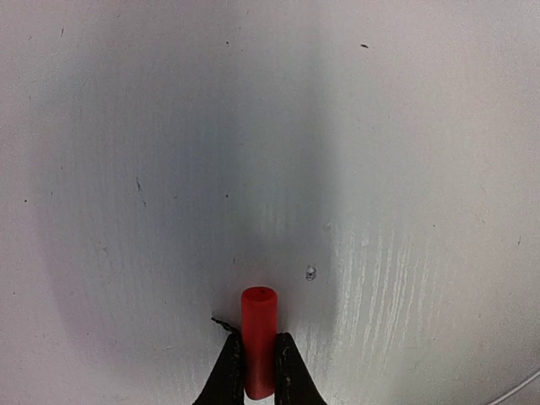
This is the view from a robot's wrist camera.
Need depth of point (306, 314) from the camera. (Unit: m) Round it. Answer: 0.09m from the camera.
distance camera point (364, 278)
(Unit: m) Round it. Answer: Estimated at 0.09m.
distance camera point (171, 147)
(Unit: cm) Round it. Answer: Around 8cm.
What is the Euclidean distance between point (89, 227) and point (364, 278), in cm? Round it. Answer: My estimate is 10cm.
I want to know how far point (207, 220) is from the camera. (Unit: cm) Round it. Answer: Estimated at 9cm.
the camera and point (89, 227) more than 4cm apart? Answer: Yep
